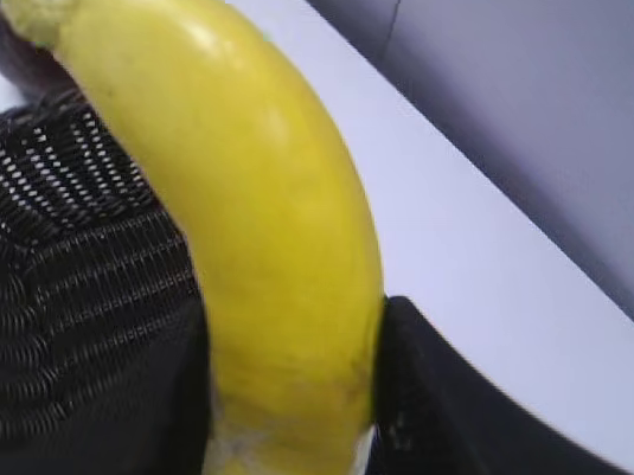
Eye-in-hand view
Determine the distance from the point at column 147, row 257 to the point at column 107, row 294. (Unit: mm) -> 36 mm.
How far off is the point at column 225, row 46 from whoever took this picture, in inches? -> 3.6 in.
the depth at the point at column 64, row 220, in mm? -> 402 mm.
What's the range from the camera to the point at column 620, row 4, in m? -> 0.350 m.
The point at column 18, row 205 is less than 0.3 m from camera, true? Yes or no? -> No.
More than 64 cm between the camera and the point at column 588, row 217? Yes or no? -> No.
